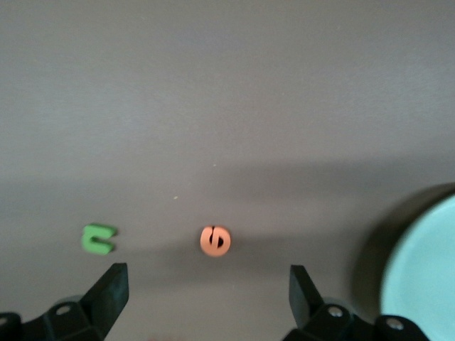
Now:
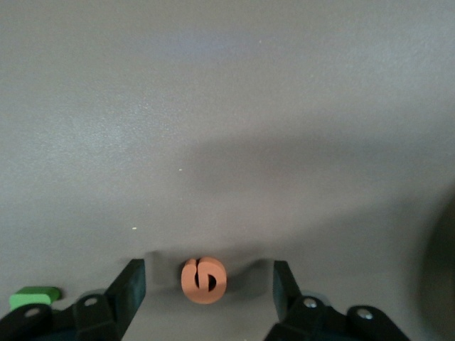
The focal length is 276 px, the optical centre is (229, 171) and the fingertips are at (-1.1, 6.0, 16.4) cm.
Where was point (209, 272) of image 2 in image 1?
[220, 236]
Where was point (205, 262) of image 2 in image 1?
[218, 229]
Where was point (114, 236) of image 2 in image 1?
[159, 202]
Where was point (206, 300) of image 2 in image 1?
[214, 253]
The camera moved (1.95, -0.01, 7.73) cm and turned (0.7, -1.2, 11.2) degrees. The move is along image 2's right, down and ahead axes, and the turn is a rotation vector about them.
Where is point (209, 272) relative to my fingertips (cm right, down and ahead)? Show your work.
In image 1: (220, 236)
Lens distortion: small
Corrected for the turn = (220, 236) rotated by (-0.7, 1.2, -11.2) degrees = (239, 239)
Shift in y = 239 − 272 = -33 px
Pixels from centre = 239 − 171 = 68 px
Depth = (focal length × move down − pixels from centre × move ahead) / shift = (276 × (-0.01) − 68 × 7.73) / (-33) = (-2.76 − 525.64) / (-33) = -528.4 / (-33) = 16.0 cm
Right of the camera = (x − centre x) × depth / focal length = (209 − 229) × 16.0 / 276 = -1.2 cm
Down from the camera = (y − centre y) × depth / focal length = (272 − 171) × 16.0 / 276 = 5.9 cm
Offset = (right, down, depth) − fingertips = (-1.2, 5.9, 16.0) − (-1.1, 6.0, 16.4) = (-0.1, -0.1, -0.4) cm
Would the fingertips close on that exact spot? yes
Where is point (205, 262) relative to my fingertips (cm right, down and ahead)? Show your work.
In image 1: (218, 229)
Lens distortion: small
Corrected for the turn = (218, 229) rotated by (-0.7, 1.2, -11.2) degrees = (236, 233)
Shift in x = 236 − 205 = 31 px
Pixels from centre = 236 − 229 = 7 px
Depth = (focal length × move right − pixels from centre × move ahead) / shift = (276 × 1.95 − 7 × 7.73) / 31 = (538.2 − 54.11) / 31 = 484.09 / 31 = 15.6 cm
Right of the camera = (x − centre x) × depth / focal length = (205 − 229) × 15.6 / 276 = -1.4 cm
Down from the camera = (y − centre y) × depth / focal length = (262 − 171) × 15.6 / 276 = 5.1 cm
Offset = (right, down, depth) − fingertips = (-1.4, 5.1, 15.6) − (-1.1, 6.0, 16.4) = (-0.3, -0.9, -0.8) cm
Would the fingertips close on that exact spot? yes
